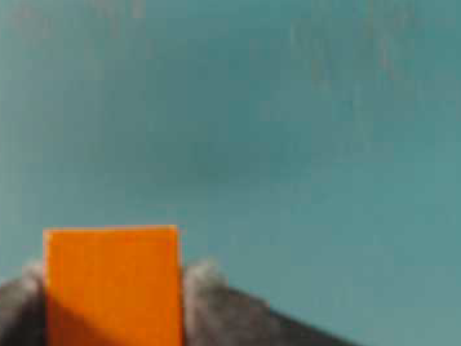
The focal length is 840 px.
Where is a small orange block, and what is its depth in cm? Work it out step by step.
Position in the image: (112, 278)
Edge pixels: (47, 297), (180, 293)
Size in the image = √((180 − 47)² + (297 − 293)²) = 133 px
True size ≈ 2.3 cm
Depth = focal length × true size ÷ size in the image = 840 × 2.3 ÷ 133 = 14.5 cm
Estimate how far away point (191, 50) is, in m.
0.30
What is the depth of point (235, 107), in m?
0.30
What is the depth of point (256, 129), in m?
0.30
